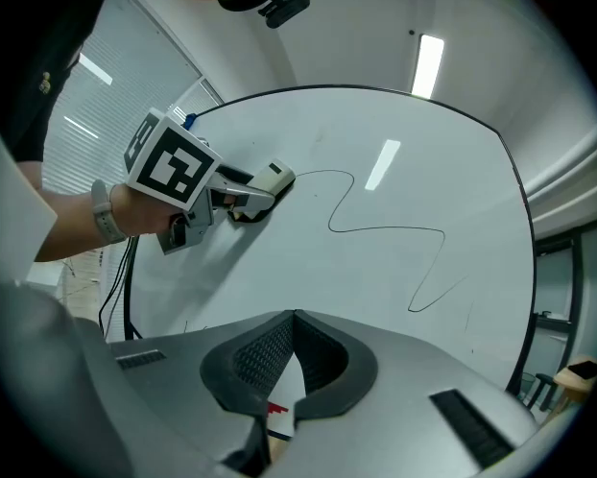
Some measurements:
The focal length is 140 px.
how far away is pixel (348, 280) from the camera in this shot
20.3 cm or so.
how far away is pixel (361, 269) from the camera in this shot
20.2 cm or so.
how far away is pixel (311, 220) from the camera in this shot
23.2 cm or so.
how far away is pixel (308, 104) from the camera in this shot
29.2 cm or so.
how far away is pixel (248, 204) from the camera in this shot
19.4 cm or so.
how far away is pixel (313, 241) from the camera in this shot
22.5 cm or so.
